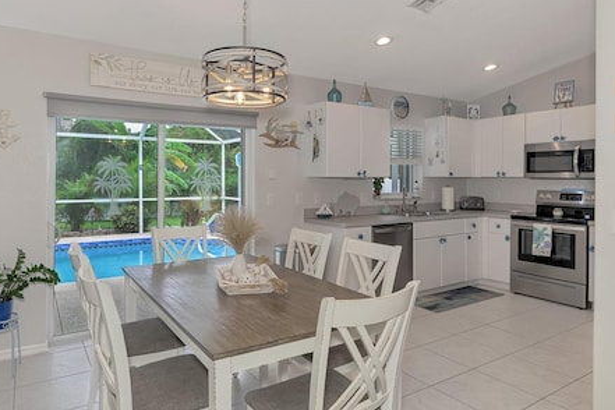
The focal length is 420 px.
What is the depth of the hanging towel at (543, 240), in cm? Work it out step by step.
Edge pixels: (543, 223), (541, 257)
Real size ≈ 36.0 cm
Size in the image = √((543 - 541)² + (257 - 223)²) = 34 px
Depth = focal length · real size / size in the image = 420 · 36.0 / 34 = 444.7 cm
